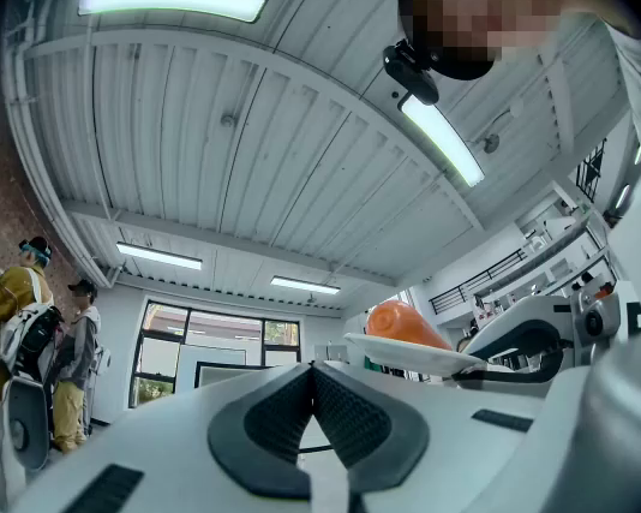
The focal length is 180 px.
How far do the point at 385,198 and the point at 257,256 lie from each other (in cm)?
183.4

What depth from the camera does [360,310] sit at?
4543 mm

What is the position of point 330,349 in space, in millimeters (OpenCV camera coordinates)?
(249, 2076, 3764)

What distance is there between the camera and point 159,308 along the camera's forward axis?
3.063 meters

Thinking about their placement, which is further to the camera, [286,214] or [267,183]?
[286,214]

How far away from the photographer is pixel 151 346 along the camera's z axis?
261.2cm

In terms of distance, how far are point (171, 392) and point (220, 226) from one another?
352.7 cm

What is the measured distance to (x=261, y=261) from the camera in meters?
2.888

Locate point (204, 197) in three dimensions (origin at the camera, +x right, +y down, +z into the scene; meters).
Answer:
(-1.296, -0.695, 1.804)

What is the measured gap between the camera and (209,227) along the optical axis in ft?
7.049

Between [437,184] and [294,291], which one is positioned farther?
[294,291]

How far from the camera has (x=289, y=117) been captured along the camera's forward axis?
53.42 inches

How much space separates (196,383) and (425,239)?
3402 mm

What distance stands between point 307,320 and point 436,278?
664.0 cm

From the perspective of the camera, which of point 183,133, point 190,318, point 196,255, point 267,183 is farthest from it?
point 190,318

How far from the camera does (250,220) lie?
7.154 ft

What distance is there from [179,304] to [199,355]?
55.86 inches

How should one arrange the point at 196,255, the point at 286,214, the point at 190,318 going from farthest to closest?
the point at 190,318
the point at 196,255
the point at 286,214

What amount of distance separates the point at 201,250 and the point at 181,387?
7.833 ft

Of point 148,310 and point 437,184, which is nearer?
point 437,184

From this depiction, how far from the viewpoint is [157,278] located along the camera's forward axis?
2916 millimetres

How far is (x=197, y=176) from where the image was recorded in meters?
1.590

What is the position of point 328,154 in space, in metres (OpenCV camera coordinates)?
(0.084, -1.002, 1.681)
